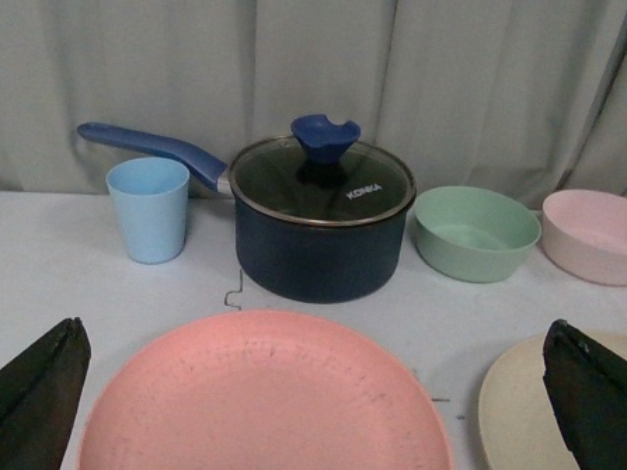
The image puts the pink plate seen at (255, 421) at a depth of fifteen inches.
In the eye-in-hand camera, the up/down gap between the gripper's aim and the pink plate seen at (255, 421) is ten inches down.
